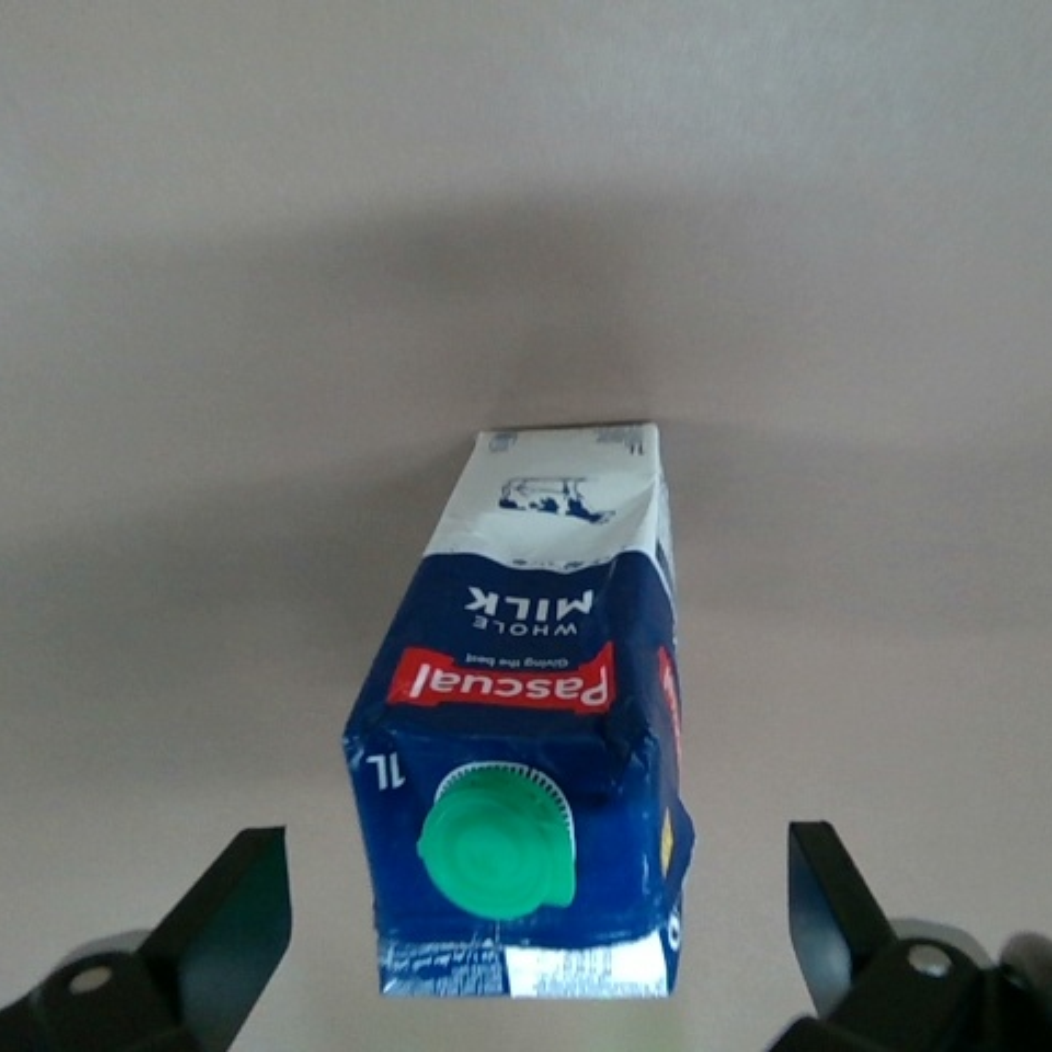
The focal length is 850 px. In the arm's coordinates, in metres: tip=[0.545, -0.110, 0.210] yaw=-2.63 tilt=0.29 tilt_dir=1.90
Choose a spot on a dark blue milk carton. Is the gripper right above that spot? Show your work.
Dark blue milk carton: pixel (513, 733)
Going straight down, the gripper lands at: (545, 787)
Offset right in the picture ≈ -0.008 m
Offset up in the picture ≈ 0.007 m
Picture right, in the arm's axes = (cos(yaw), sin(yaw)) = (cos(-2.63), sin(-2.63)) = (-0.872, -0.490)
Picture up, in the arm's axes = (-sin(yaw), cos(yaw)) = (0.490, -0.872)
Move = offset right · picture right + offset up · picture up = -0.008 · (-0.872, -0.490) + 0.007 · (0.490, -0.872) = (0.010, -0.002) m
New position = tip + move = (0.545, -0.110) + (0.010, -0.002) = (0.555, -0.112) m
Distance to move = √(0.010² + (-0.002)²) = 0.010 m
Lined up (within 0.02 m)? 0.010 < 0.02, so yes
